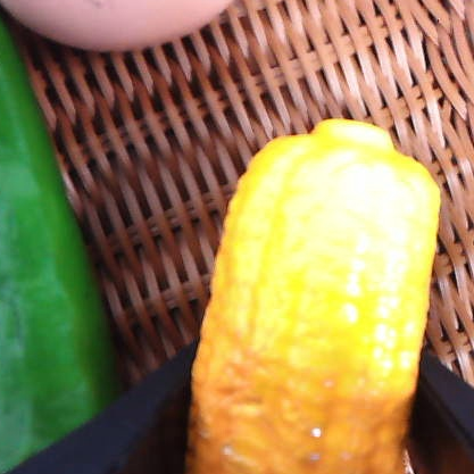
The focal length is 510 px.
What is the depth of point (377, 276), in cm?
8.9
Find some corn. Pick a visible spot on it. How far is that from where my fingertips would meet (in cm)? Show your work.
Where the fingertips would meet: at (304, 352), depth ≈ 12.3 cm
Corn: at (315, 331), depth ≈ 8.6 cm
Forward = object depth - fingertip depth = 8.6 - 12.3 = -3.7 cm
Right of the fingertips ≈ 0.1 cm
Down from the fingertips ≈ -1.2 cm
Straight-line distance = √(forward² + right² + down²) = √((-3.7)² + 0.1² + (-1.2)²) = 3.9 cm
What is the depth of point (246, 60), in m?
0.14
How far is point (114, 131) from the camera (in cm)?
13.3
